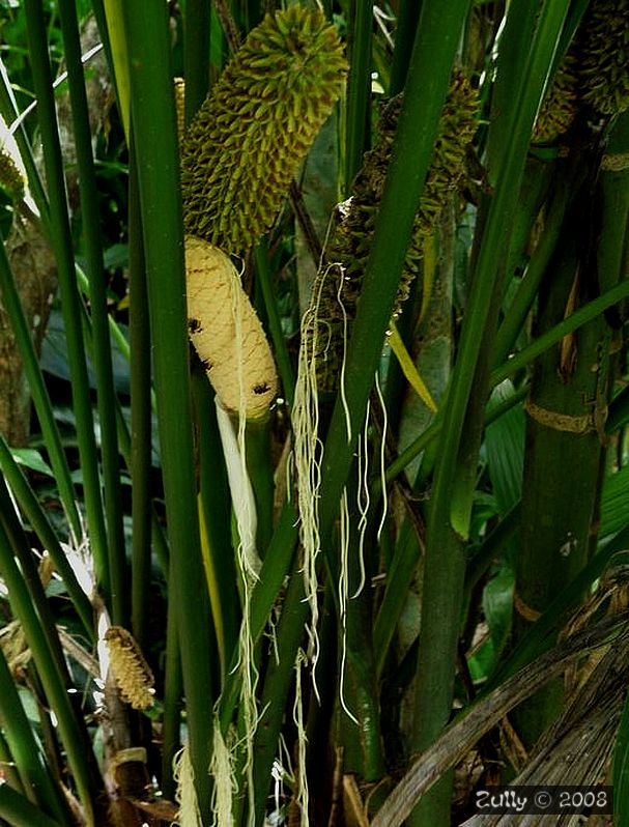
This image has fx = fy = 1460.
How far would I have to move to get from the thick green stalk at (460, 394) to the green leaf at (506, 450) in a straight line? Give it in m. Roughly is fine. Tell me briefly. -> ~0.7 meters
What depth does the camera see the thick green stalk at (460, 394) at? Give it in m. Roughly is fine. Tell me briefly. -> It's about 0.9 meters away.
